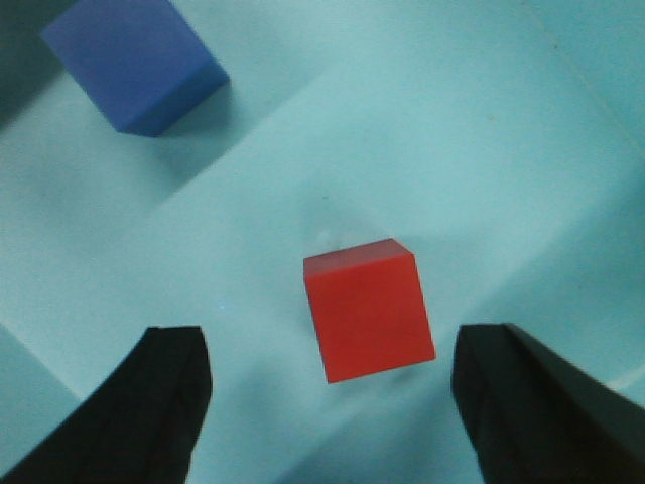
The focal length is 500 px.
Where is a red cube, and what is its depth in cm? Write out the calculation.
Pixel: (367, 307)
Opposite edges: (354, 247), (382, 370)
Size in the image = √((382 - 354)² + (370 - 247)²) = 126 px
Actual size ≈ 4.4 cm
Depth = focal length · actual size / size in the image = 500 · 4.4 / 126 = 17.5 cm
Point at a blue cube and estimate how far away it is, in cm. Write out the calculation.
Pixel: (136, 61)
Opposite edges: (86, 92), (183, 17)
Size in the image = √((183 - 86)² + (92 - 17)²) = 123 px
Actual size ≈ 3.6 cm
Depth = focal length · actual size / size in the image = 500 · 3.6 / 123 = 14.6 cm
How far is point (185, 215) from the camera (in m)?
0.185
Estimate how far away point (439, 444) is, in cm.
19.8
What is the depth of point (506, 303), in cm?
19.9
